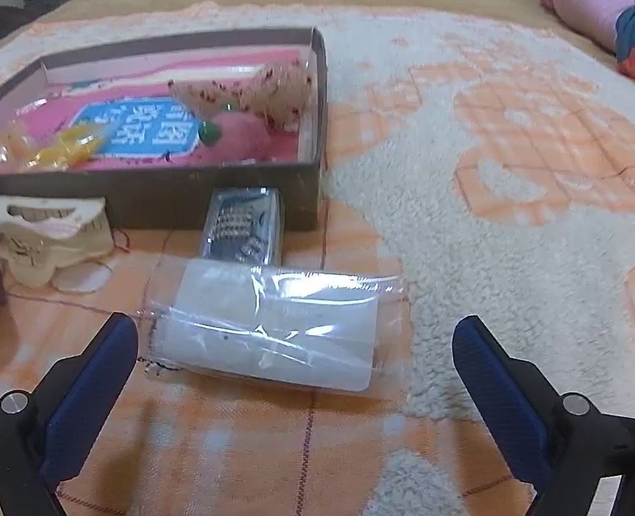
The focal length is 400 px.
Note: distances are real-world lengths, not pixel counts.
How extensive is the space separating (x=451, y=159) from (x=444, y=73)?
14.8cm

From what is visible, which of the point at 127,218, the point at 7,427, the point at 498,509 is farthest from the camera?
the point at 127,218

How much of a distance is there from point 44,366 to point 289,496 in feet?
0.343

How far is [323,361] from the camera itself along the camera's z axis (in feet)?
0.403

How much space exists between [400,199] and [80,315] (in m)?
0.163

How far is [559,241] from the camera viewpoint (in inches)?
6.82

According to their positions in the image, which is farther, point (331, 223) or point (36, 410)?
point (331, 223)

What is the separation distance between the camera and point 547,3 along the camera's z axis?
709 mm

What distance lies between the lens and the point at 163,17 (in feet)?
1.662

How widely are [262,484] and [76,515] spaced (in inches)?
2.43

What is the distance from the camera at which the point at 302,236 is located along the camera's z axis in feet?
0.613

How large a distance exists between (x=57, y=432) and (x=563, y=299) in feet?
0.585

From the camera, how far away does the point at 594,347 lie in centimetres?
13.0

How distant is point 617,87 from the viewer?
0.343m

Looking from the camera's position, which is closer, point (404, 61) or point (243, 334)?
point (243, 334)

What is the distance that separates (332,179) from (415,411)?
13.6 centimetres

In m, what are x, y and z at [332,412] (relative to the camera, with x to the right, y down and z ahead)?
(0.005, 0.051, 0.123)

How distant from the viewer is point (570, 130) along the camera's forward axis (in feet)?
0.854

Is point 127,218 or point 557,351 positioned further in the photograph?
point 127,218

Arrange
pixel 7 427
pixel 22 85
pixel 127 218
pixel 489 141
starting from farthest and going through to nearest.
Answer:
pixel 22 85
pixel 489 141
pixel 127 218
pixel 7 427

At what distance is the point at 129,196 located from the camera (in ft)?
0.564

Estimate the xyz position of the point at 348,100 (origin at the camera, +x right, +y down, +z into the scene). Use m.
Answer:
(0.025, -0.117, 0.282)

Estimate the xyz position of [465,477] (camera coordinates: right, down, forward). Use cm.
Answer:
(4.6, 6.9, 10.5)
